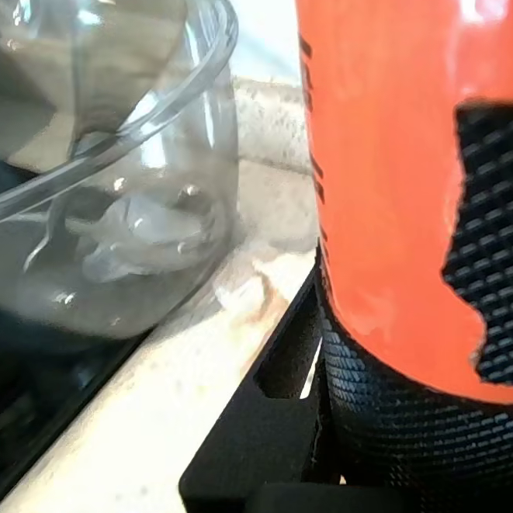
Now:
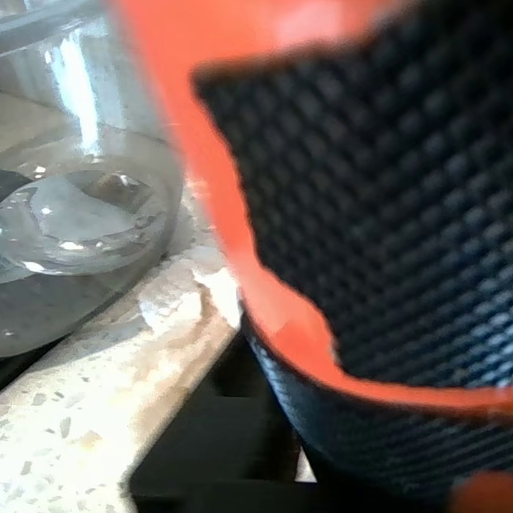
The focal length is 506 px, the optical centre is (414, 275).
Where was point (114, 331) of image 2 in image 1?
[198, 312]
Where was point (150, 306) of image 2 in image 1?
[223, 292]
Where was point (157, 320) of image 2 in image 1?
[230, 302]
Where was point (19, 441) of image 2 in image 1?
[144, 399]
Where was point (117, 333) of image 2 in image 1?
[201, 313]
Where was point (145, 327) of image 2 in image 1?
[222, 307]
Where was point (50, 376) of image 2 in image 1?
[155, 350]
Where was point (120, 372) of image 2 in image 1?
[208, 343]
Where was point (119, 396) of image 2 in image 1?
[210, 362]
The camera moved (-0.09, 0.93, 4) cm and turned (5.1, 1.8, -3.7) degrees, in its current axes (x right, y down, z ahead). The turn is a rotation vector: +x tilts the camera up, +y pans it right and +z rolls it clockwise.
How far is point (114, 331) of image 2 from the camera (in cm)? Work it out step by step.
Same point in image 1: (198, 312)
Lens distortion: small
With the camera's turn undone = (198, 312) rotated by (-5.1, -1.8, 3.7) degrees = (173, 344)
Parallax in x = 173 - 114 = 59 px
Pixels from centre = 173 - 414 = -241 px
Depth = (focal length · move right - pixels from centre · move ahead) / parallax = (506 · (-0.09) - (-241) · 4) / 59 = (-45.54 - (-964)) / 59 = 918.46 / 59 = 15.6 cm
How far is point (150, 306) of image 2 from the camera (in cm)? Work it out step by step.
Same point in image 1: (223, 292)
Lens distortion: small
With the camera's turn undone = (223, 292) rotated by (-5.1, -1.8, 3.7) degrees = (201, 325)
Parallax in x = 201 - 150 = 51 px
Pixels from centre = 201 - 414 = -213 px
Depth = (focal length · move right - pixels from centre · move ahead) / parallax = (506 · (-0.09) - (-213) · 4) / 51 = (-45.54 - (-852)) / 51 = 806.46 / 51 = 15.8 cm
